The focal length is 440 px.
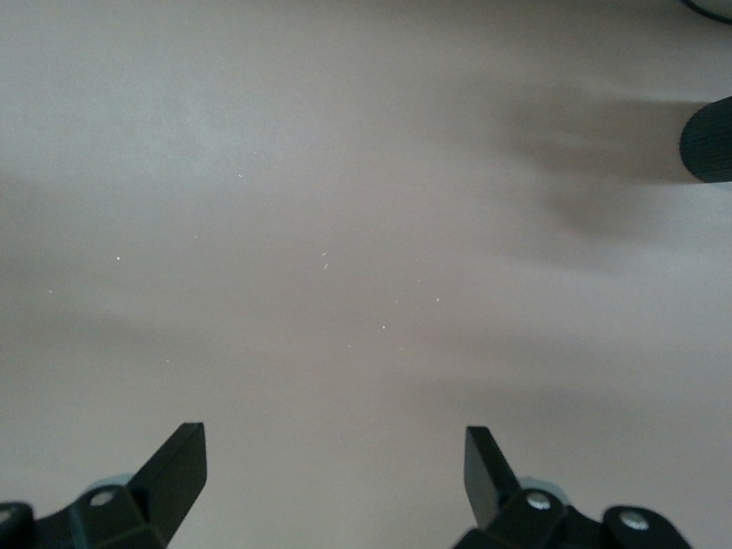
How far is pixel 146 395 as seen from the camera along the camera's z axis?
591 millimetres

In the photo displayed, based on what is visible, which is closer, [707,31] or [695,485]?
[707,31]

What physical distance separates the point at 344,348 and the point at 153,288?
0.259 metres

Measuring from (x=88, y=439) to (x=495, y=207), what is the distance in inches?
24.65

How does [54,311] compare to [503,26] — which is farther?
[54,311]

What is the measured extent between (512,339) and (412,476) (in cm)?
23.1

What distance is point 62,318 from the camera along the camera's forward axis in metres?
0.578

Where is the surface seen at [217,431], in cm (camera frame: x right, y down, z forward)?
(-20.4, 21.0, 59.6)

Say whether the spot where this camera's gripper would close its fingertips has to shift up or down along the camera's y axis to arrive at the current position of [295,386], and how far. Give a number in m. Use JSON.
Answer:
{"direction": "down", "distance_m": 0.085}

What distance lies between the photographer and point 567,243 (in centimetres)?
55.3

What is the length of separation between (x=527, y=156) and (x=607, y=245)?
5.98 inches

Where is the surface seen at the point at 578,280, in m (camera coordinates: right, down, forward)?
(0.266, 0.006, 0.559)

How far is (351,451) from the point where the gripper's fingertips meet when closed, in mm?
467

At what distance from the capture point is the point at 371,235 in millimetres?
556

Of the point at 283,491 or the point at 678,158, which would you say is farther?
the point at 283,491

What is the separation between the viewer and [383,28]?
0.523 metres

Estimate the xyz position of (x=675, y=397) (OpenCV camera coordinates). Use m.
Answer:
(0.404, 0.160, 0.578)

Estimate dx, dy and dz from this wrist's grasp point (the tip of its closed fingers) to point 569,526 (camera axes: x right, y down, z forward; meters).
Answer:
(0.056, -0.003, -0.064)

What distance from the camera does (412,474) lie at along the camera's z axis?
1.966ft

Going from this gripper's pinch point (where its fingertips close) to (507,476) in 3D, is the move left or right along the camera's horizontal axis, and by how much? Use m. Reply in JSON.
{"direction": "right", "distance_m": 0.047}

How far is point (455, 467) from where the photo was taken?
0.597 meters

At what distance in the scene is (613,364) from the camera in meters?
0.573

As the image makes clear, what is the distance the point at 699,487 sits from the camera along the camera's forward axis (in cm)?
59.4

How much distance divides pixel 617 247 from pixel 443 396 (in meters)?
0.291

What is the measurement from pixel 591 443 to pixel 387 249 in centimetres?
37.8
